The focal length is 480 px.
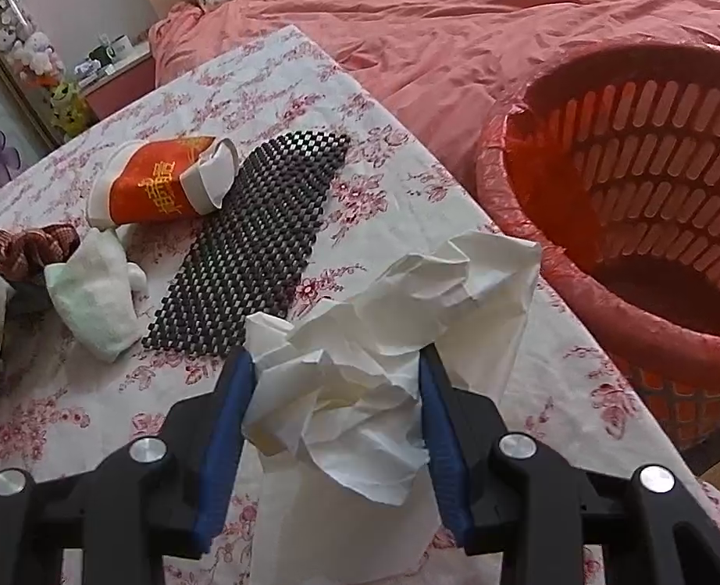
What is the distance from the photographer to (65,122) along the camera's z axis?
198.9cm

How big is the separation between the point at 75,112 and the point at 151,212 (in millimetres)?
2295

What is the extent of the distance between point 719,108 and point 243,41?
1.382 metres

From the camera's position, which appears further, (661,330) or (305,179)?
(305,179)

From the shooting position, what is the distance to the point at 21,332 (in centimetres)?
26.9

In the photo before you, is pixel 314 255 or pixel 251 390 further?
pixel 314 255

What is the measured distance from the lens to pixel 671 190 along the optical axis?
36.2 cm

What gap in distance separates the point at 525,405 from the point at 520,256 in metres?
0.061

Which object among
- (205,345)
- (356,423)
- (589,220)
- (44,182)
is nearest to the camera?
(356,423)

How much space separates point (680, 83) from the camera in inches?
11.39

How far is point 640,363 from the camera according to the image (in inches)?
6.68

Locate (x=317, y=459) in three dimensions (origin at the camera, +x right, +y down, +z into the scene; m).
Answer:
(-0.009, 0.037, 0.101)

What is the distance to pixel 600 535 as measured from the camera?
0.068 m

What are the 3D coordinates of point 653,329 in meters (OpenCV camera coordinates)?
(0.116, 0.017, 0.164)

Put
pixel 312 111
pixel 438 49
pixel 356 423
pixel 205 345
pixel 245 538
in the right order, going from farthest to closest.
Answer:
pixel 438 49
pixel 312 111
pixel 205 345
pixel 245 538
pixel 356 423

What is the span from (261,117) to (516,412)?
291mm

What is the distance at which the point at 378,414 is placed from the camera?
10.6 centimetres

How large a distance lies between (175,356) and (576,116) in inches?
12.63

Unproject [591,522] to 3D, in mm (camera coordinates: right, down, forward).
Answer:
(39, 39, 68)

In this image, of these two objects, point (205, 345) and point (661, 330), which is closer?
point (661, 330)

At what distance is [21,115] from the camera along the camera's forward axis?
1.931m

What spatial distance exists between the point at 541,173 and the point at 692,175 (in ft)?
0.549

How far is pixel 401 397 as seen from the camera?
0.106m
